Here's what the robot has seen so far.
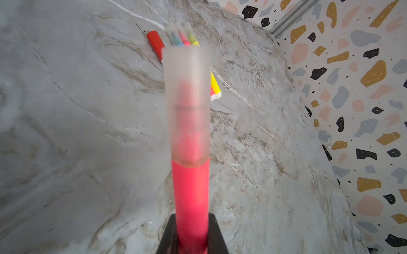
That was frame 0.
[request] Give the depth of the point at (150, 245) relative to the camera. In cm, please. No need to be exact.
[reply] Around 14 cm.
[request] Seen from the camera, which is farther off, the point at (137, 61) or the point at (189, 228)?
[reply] The point at (137, 61) lies farther out.
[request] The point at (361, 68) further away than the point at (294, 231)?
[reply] yep
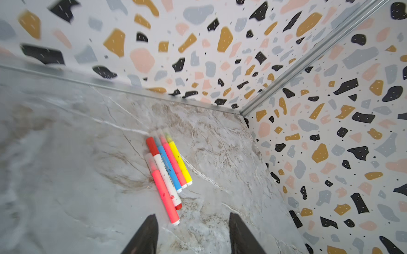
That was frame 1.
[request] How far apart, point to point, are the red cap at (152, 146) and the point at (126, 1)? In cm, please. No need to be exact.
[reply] Roughly 24 cm.
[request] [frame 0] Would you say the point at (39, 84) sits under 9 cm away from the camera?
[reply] nope
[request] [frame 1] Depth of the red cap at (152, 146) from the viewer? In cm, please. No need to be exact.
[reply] Around 31 cm.
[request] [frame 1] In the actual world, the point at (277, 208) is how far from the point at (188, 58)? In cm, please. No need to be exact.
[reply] I get 49 cm.
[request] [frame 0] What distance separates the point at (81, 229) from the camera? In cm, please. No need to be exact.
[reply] It's about 12 cm away.
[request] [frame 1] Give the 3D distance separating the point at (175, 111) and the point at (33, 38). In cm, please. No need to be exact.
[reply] Approximately 29 cm.
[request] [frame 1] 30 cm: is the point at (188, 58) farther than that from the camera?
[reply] yep
